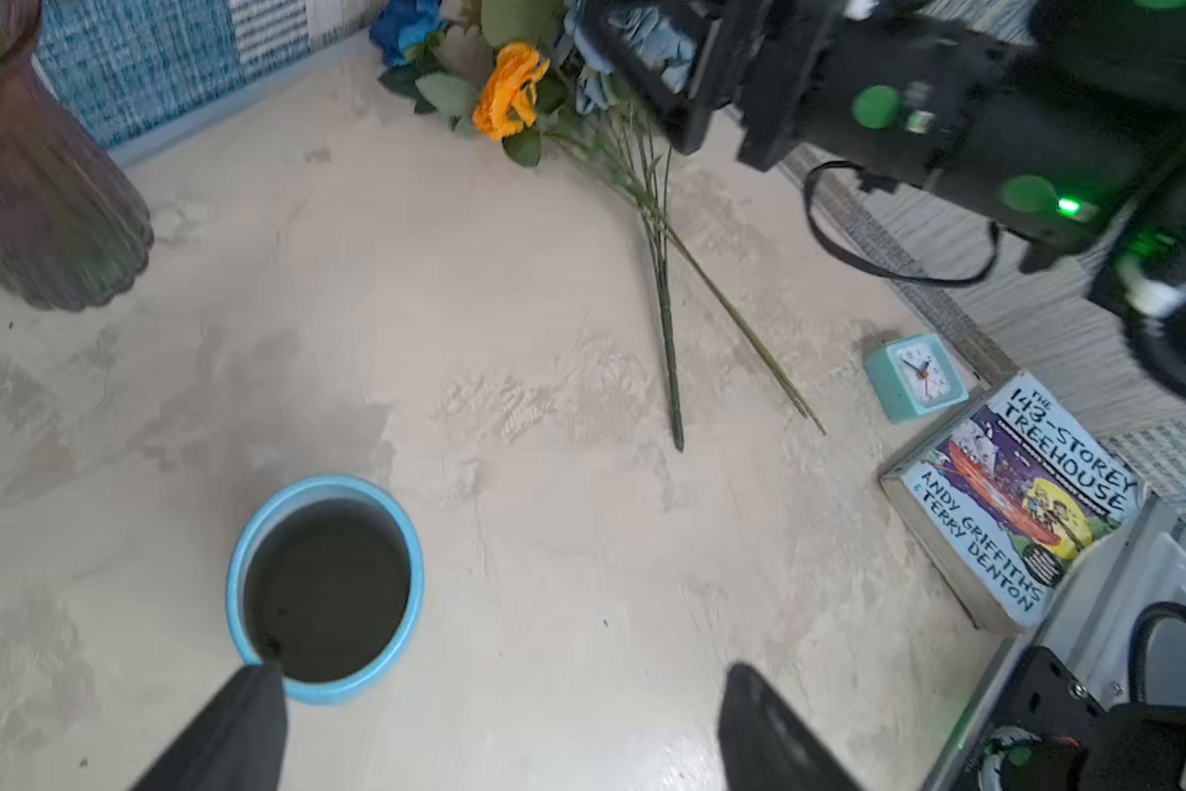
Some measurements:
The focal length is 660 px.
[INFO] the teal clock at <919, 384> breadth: 3.0 inches
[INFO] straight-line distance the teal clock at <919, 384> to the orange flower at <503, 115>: 16.4 inches
